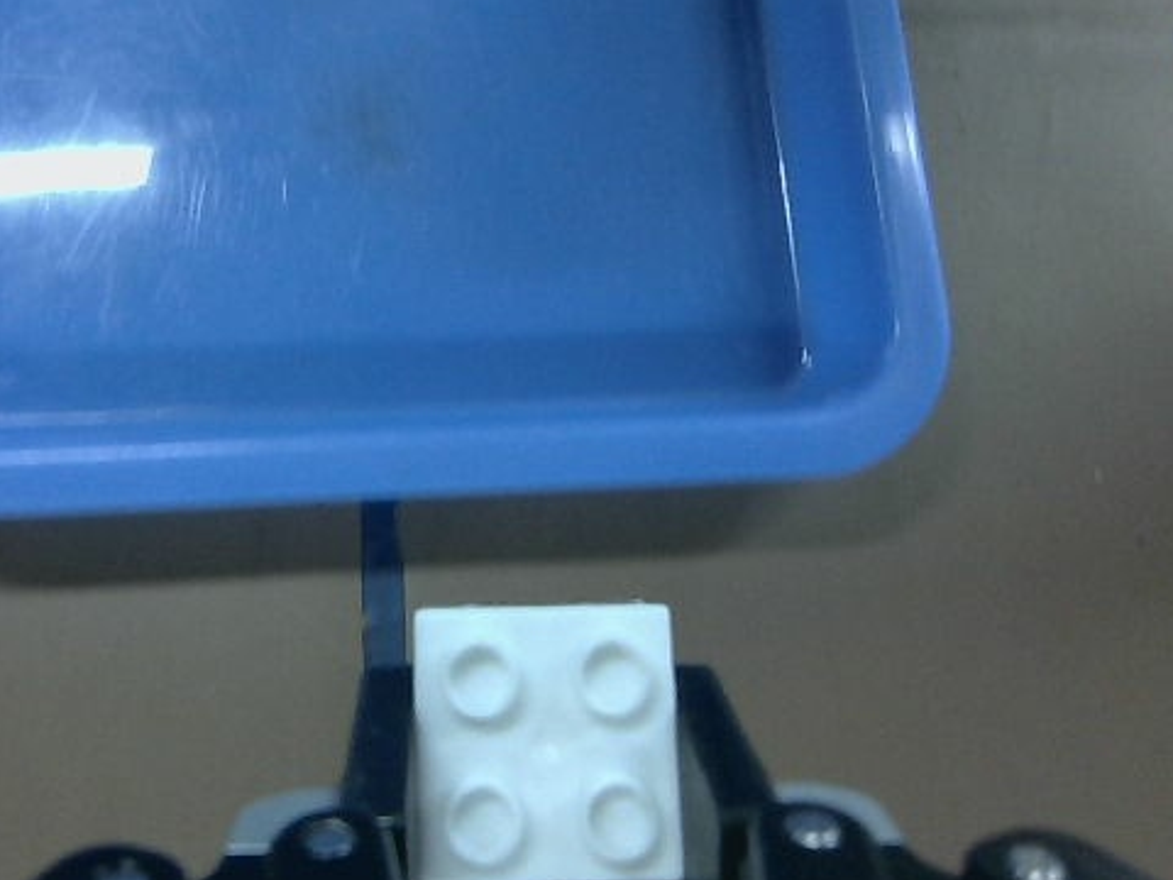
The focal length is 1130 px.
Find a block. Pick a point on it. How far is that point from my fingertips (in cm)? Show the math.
Where the fingertips would meet: at (540, 744), depth: about 16.0 cm
Block: at (543, 754), depth: about 13.4 cm
Forward = object depth - fingertip depth = 13.4 - 16.0 = -2.6 cm
Right of the fingertips: about -0.1 cm
Down from the fingertips: about -0.9 cm
Distance = sqrt(forward^2 + right^2 + down^2) = sqrt((-2.6)^2 + (-0.1)^2 + (-0.9)^2) = 2.8 cm
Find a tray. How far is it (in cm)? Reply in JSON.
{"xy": [250, 169], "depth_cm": 29.6}
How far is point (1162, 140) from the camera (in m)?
0.31
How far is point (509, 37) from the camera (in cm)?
31.0
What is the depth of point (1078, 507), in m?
0.28
